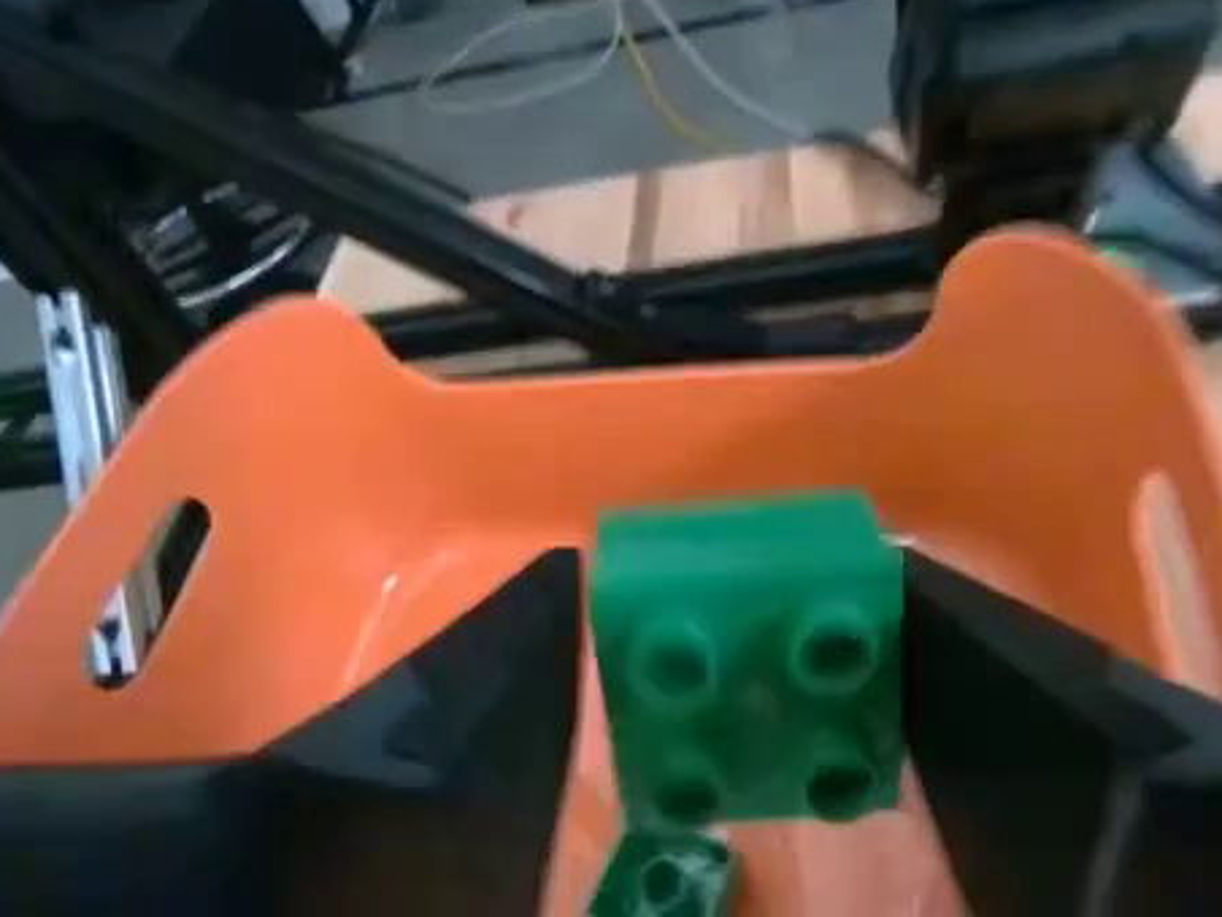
Q1. how wide would u say the green four-stud block is
I need it in centimeters.
A1. 3.1 cm

Q2. Next, the distance between the green four-stud block at (750, 653) and the orange bin at (293, 458). I need it in centimeters.
A2. 23.5 cm

